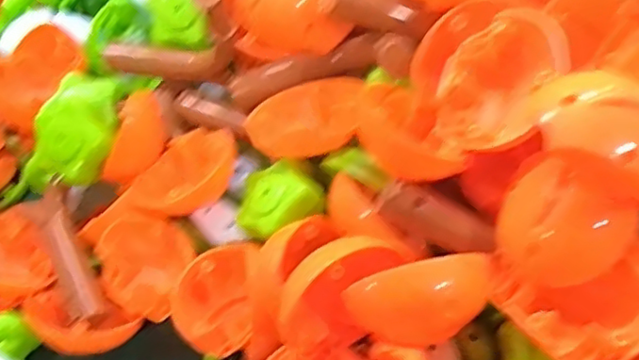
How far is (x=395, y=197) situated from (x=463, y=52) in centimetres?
10.8

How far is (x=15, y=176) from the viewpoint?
57.6 centimetres

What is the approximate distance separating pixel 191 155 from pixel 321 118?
118 millimetres

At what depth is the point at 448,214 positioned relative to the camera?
1.264 ft

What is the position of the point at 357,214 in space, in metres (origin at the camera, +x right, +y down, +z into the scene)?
(0.026, 0.025, 0.435)

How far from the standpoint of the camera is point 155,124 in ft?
1.662

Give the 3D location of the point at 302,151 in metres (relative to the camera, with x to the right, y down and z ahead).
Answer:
(-0.013, -0.021, 0.465)

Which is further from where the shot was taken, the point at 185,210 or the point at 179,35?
the point at 179,35

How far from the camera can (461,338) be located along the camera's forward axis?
39.7 cm

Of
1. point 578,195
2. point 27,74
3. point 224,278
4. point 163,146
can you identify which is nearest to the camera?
point 578,195

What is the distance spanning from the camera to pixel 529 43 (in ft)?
1.341

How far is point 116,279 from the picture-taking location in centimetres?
49.3

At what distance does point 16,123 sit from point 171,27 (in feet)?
0.604

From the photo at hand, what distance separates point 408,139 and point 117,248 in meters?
0.249

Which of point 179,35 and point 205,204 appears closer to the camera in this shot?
point 205,204

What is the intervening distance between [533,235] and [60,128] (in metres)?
0.357

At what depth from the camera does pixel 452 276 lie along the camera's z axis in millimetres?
354

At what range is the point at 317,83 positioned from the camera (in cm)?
49.4

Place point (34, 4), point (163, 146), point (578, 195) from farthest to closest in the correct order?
point (34, 4)
point (163, 146)
point (578, 195)

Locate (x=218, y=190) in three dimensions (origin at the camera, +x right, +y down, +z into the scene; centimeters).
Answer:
(-7.8, 0.9, 47.9)

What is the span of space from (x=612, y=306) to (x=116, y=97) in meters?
0.417

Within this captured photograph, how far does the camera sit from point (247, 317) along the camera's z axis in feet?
1.518

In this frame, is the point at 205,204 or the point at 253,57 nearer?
the point at 205,204
